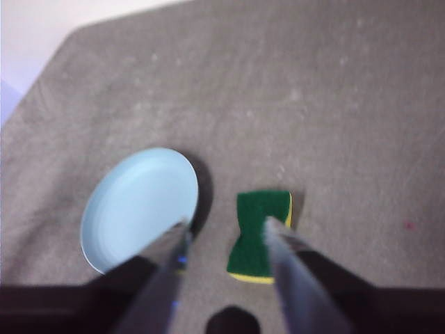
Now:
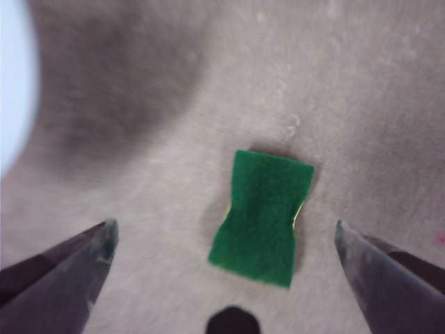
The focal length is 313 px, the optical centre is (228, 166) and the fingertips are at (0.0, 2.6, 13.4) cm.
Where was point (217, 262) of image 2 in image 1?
[232, 271]
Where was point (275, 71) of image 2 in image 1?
[263, 142]
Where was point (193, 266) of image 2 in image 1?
[223, 284]
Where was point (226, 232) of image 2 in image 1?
[237, 249]
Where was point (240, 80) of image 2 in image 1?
[242, 154]
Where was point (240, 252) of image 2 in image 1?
[247, 259]
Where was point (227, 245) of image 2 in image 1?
[238, 257]
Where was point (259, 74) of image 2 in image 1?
[252, 147]
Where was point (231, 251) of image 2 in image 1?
[241, 261]
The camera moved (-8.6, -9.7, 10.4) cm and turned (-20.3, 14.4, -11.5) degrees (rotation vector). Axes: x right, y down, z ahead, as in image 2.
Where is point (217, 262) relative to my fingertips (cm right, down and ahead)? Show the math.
Same point in image 1: (232, 271)
Lens distortion: small
With the camera's turn undone = (232, 271) rotated by (20.3, -14.4, 11.5) degrees = (144, 149)
Shift in y = 149 - 262 = -113 px
Pixels from centre = 149 - 166 = -17 px
Depth = (focal length * move down - pixels from centre * move ahead) / shift = (313 * (-9.7) - (-17) * 10.4) / (-113) = (-3036.1 - (-176.8)) / (-113) = -2859.3 / (-113) = 25.3 cm
Right of the camera = (x - centre x) * depth / focal length = (217 - 228) * 25.3 / 313 = -0.9 cm
Down from the camera = (y - centre y) * depth / focal length = (262 - 166) * 25.3 / 313 = 7.8 cm
Offset = (right, down, depth) - fingertips = (-0.9, 7.8, 25.3) - (0.0, 2.6, 13.4) = (-0.9, 5.2, 11.9) cm
Between the fingers? no
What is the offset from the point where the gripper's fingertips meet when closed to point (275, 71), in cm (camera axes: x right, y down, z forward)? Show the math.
Same point in image 1: (263, 142)
Lens distortion: small
With the camera's turn undone = (263, 142) rotated by (20.3, -14.4, 11.5) degrees = (200, 22)
Shift in x = 200 - 275 = -75 px
Pixels from centre = 200 - 228 = -28 px
Depth = (focal length * move right - pixels from centre * move ahead) / shift = (313 * (-8.6) - (-28) * 10.4) / (-75) = (-2691.8 - (-291.2)) / (-75) = -2400.6 / (-75) = 32.0 cm
Right of the camera = (x - centre x) * depth / focal length = (275 - 228) * 32.0 / 313 = 4.8 cm
Down from the camera = (y - centre y) * depth / focal length = (71 - 166) * 32.0 / 313 = -9.7 cm
Offset = (right, down, depth) - fingertips = (4.8, -9.7, 32.0) - (0.0, 2.6, 13.4) = (4.8, -12.3, 18.6) cm
Between the fingers? no
